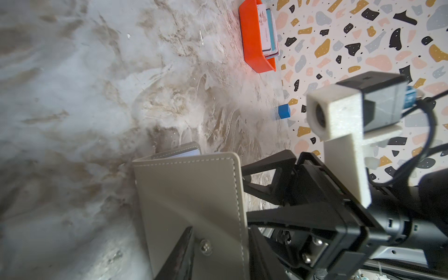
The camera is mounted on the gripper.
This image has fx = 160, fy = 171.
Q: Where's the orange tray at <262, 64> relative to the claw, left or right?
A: Right.
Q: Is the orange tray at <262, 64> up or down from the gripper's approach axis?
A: Up.
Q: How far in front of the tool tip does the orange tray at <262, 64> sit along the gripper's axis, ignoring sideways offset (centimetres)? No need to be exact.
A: ~31 cm.
